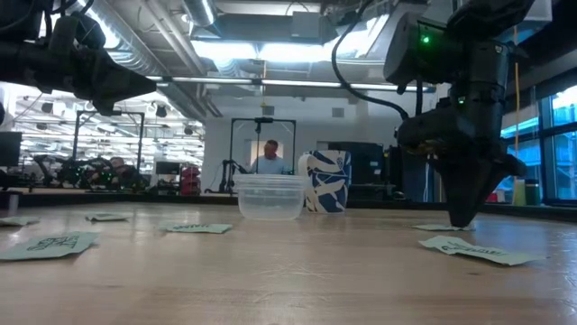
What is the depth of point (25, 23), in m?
0.383
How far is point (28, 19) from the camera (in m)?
0.386
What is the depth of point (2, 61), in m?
0.364
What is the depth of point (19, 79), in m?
0.381
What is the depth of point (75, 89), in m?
0.400
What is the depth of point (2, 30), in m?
0.382
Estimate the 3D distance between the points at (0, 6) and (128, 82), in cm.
16.4
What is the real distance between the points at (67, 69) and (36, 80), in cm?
7.4
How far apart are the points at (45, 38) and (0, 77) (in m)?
0.074
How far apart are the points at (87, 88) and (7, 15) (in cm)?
11.3
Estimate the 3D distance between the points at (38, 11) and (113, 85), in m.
0.142
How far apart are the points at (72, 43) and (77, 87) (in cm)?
9.1
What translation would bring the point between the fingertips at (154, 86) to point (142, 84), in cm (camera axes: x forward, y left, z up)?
-1.5, 1.0, -0.1
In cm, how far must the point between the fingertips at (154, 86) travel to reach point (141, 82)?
2.0
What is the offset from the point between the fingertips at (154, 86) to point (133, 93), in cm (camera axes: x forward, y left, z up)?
-0.7, 2.7, -1.2
